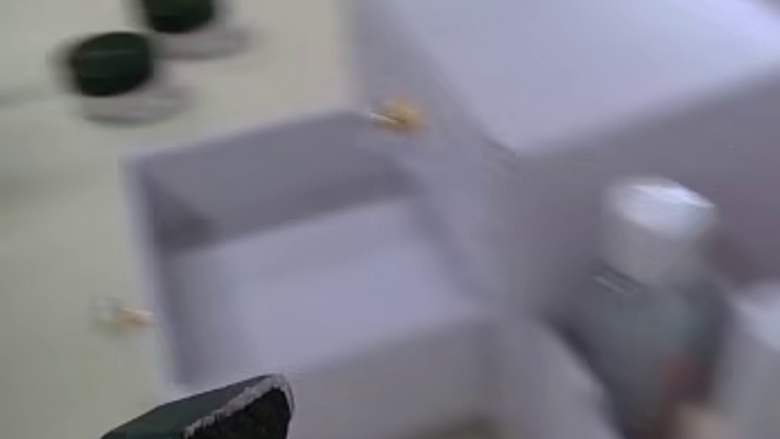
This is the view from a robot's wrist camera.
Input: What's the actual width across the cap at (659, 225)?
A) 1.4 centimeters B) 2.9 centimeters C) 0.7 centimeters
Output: B
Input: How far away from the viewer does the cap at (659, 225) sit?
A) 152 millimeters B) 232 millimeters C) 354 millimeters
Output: B
